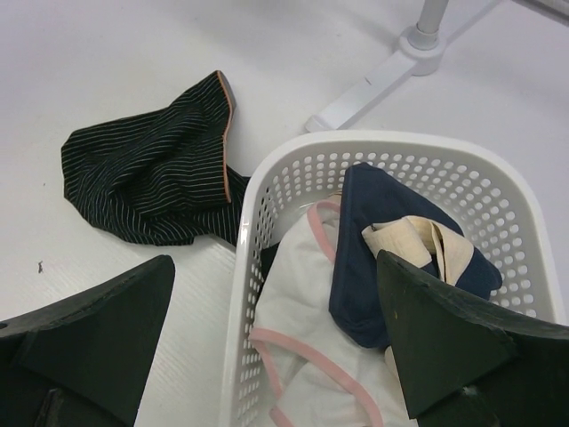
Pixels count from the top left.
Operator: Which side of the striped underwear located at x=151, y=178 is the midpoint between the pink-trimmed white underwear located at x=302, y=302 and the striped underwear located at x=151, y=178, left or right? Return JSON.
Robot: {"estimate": "right"}
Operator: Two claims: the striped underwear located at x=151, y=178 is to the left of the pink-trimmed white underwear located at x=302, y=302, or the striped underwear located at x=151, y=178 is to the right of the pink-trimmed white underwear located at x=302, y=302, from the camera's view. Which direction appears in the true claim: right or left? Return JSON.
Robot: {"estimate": "left"}
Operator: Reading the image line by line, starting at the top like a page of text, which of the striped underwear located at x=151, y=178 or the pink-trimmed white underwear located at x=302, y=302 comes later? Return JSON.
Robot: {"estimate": "the pink-trimmed white underwear"}
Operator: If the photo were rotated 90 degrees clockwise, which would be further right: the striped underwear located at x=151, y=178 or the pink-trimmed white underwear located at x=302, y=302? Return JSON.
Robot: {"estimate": "the striped underwear"}
